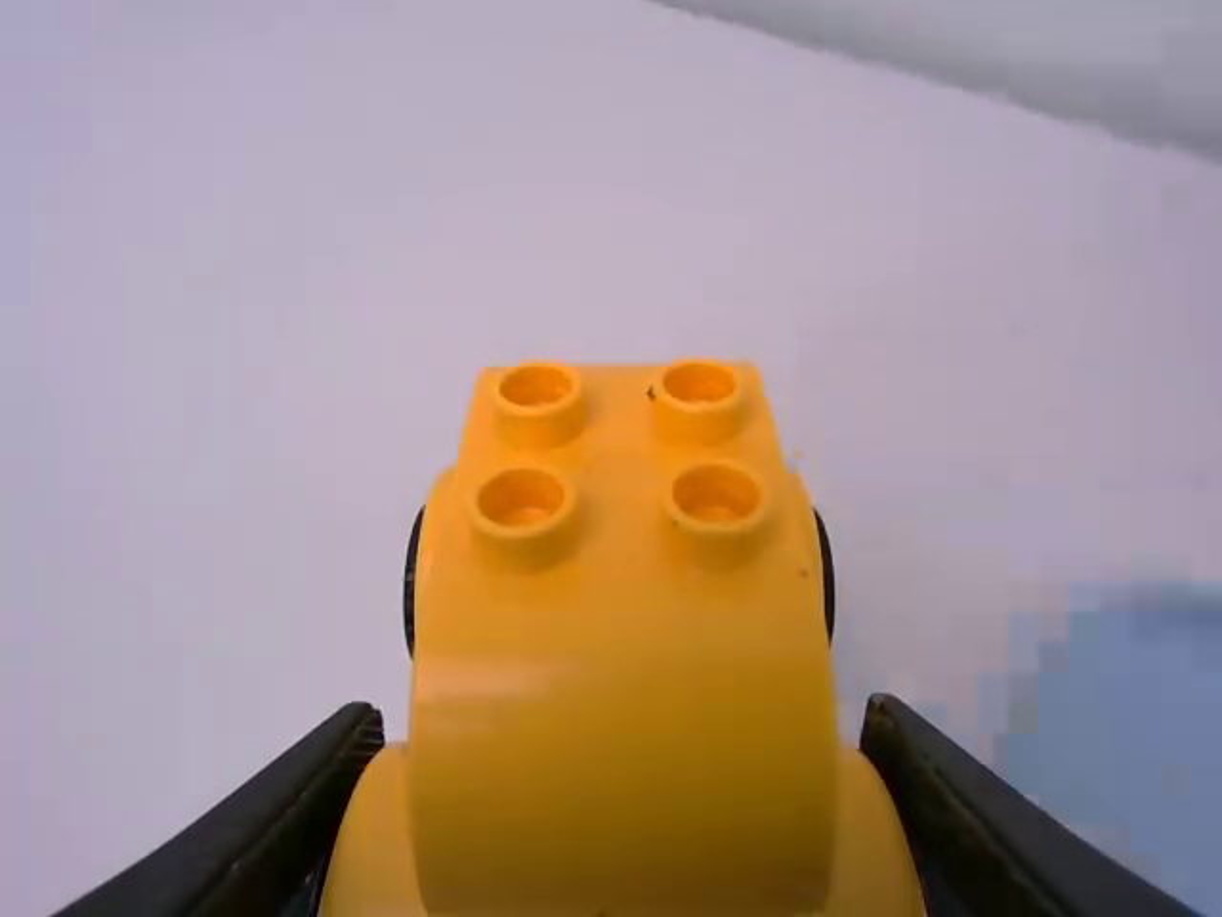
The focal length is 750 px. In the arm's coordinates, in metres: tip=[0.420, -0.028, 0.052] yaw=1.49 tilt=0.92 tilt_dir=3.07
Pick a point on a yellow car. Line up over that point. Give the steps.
Yellow car: pixel (621, 669)
Going straight down, the gripper lands at: (618, 742)
Error right in the picture ≈ 0.002 m
Error up in the picture ≈ 0.002 m
Picture right, in the arm's axes = (cos(yaw), sin(yaw)) = (cos(1.49), sin(1.49)) = (0.081, 0.997)
Picture up, in the arm's axes = (-sin(yaw), cos(yaw)) = (-0.997, 0.081)
Move = error right × picture right + error up × picture up = 0.002 × (0.081, 0.997) + 0.002 × (-0.997, 0.081) = (-0.002, 0.002) m
New position = tip + move = (0.420, -0.028) + (-0.002, 0.002) = (0.418, -0.026) m
Distance to move = √((-0.002)² + 0.002²) = 0.003 m
Lined up before moving (within 0.02 m)? 0.003 < 0.02, so yes
